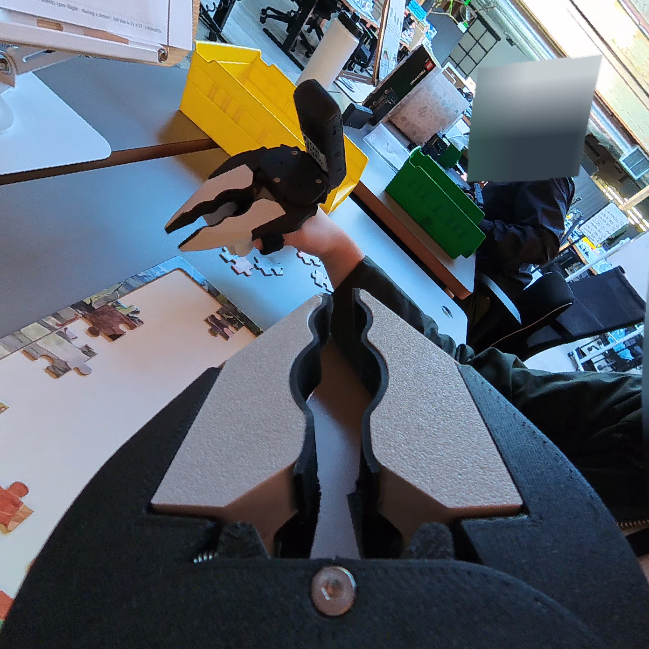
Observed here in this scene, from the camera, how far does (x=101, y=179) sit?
42.9 centimetres

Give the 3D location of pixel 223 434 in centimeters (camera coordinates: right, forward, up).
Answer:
(-2.0, 7.8, -2.3)

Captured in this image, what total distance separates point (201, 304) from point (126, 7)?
0.861 feet

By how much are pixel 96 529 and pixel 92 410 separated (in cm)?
26.4

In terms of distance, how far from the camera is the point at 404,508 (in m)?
0.07

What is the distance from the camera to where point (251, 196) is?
14.98 inches

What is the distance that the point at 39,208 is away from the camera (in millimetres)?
363

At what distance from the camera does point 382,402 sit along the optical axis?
84 mm

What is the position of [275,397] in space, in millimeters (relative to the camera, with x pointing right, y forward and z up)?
(-11, 86, -17)

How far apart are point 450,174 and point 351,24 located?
2.780ft

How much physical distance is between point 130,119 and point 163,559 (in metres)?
0.60

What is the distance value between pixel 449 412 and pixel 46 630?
0.07 m

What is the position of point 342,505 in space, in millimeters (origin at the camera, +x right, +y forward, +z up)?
(20, 368, -178)

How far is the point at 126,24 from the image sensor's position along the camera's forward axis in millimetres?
338

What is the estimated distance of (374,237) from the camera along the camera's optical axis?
2.646ft

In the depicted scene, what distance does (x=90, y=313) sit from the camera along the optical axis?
1.089 ft

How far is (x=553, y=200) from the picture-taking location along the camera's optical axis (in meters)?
1.23

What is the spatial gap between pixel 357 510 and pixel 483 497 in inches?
13.51
